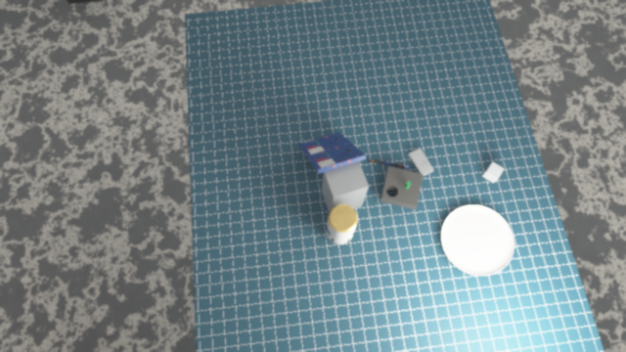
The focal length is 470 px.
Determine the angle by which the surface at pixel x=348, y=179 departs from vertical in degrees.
90°

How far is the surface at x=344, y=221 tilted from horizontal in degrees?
0°

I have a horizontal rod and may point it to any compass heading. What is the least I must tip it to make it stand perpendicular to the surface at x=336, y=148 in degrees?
42°

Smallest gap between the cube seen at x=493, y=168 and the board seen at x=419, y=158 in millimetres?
127 mm

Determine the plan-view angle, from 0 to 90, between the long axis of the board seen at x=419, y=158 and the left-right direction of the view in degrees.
64°

